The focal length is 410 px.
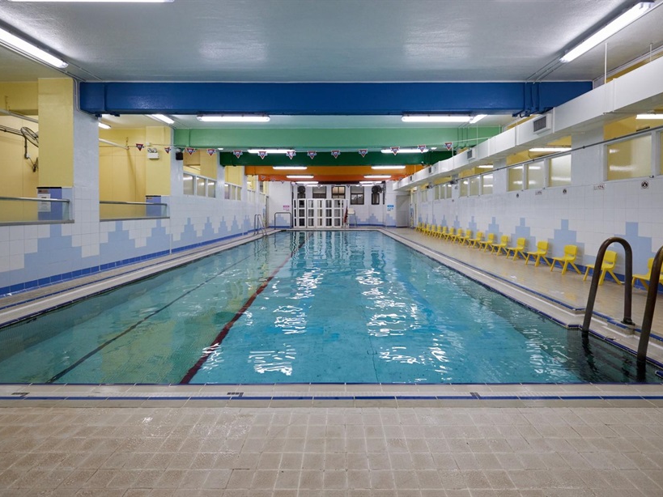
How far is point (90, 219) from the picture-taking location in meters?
7.90

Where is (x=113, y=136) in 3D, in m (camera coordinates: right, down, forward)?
(-6.46, -3.33, 12.18)

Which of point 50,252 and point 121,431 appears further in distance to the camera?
point 50,252

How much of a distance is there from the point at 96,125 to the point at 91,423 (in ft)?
24.5

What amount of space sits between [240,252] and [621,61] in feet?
33.7

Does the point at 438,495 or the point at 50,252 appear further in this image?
the point at 50,252

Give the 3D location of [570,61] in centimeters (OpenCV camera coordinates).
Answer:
(377, -295, 648)

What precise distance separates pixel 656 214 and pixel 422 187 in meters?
18.0

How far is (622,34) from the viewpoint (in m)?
5.50

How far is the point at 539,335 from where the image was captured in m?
4.38

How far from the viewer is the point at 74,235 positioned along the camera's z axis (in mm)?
7399

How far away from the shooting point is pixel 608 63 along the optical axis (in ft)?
21.8

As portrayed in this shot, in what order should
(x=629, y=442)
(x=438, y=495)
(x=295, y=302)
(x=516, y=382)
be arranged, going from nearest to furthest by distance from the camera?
(x=438, y=495), (x=629, y=442), (x=516, y=382), (x=295, y=302)

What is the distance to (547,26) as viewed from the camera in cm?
525

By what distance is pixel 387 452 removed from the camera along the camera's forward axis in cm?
212

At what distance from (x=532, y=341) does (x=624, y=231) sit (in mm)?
3853

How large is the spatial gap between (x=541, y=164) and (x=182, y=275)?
8.41 m

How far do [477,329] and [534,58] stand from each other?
14.7 ft

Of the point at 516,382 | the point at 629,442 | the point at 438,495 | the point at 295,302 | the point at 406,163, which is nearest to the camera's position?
the point at 438,495

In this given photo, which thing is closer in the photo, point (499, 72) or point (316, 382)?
point (316, 382)

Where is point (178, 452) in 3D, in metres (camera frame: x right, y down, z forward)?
(-0.79, 1.05, 2.12)

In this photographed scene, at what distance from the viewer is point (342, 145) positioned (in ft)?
39.8

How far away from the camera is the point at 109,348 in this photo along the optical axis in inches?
158
